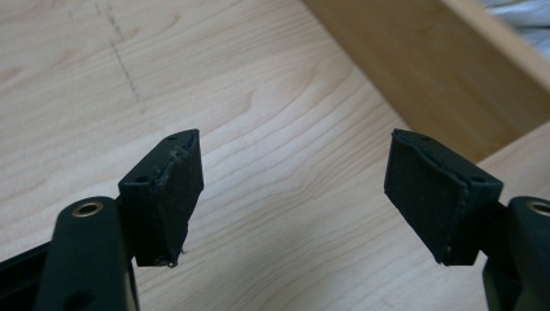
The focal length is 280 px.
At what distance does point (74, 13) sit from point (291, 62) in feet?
0.57

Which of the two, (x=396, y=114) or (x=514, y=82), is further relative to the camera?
(x=396, y=114)

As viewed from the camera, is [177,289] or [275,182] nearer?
[177,289]

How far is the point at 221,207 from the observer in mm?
157

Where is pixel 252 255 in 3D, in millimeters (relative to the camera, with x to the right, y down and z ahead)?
(-12, 52, 147)

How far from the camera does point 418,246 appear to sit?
0.502 feet

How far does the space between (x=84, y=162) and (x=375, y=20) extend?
0.640ft

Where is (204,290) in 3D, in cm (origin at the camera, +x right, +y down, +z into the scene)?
(-3.5, 6.7, 13.9)

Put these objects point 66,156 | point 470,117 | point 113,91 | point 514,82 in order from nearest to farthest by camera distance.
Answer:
point 514,82
point 470,117
point 66,156
point 113,91

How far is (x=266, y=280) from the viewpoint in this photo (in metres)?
0.14

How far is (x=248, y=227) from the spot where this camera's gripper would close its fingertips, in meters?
0.06

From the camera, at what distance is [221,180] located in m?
0.16

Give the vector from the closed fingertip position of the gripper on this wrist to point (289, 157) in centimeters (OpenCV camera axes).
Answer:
(-0.1, -0.1, 6.0)

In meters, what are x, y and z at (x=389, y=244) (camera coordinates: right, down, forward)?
(0.062, 0.048, 0.153)

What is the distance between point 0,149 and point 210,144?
0.403ft

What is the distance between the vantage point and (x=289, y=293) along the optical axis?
0.14m

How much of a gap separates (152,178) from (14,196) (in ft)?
0.46

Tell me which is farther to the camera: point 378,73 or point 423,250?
point 378,73

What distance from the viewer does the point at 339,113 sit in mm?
186

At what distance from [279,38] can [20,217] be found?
197mm

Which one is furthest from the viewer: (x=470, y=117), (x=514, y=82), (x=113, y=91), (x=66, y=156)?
(x=113, y=91)

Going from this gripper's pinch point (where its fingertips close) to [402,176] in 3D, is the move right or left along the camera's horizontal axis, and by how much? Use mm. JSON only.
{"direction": "right", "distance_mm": 27}

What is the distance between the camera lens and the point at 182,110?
0.598 feet

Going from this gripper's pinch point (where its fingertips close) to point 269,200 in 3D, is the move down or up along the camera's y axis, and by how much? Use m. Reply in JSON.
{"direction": "down", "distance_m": 0.023}

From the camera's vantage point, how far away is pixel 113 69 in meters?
0.20

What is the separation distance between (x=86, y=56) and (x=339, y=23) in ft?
0.60

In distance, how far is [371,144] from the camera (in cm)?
17.7
